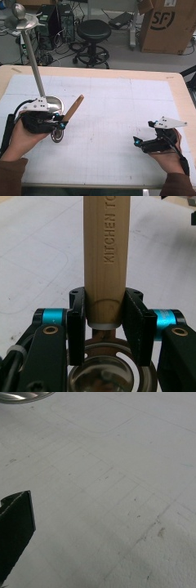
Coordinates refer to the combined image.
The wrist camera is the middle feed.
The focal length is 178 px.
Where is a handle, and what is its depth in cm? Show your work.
Location: (104, 245)
Endpoints: (84, 263), (127, 263)
Apparent span = 127 - 84 = 43 px
Real span ~ 2.2 cm
Depth = focal length * real span / apparent span = 178 * 2.2 / 43 = 9.1 cm
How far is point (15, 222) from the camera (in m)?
0.347
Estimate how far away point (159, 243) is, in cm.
35.0
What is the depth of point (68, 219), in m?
0.371
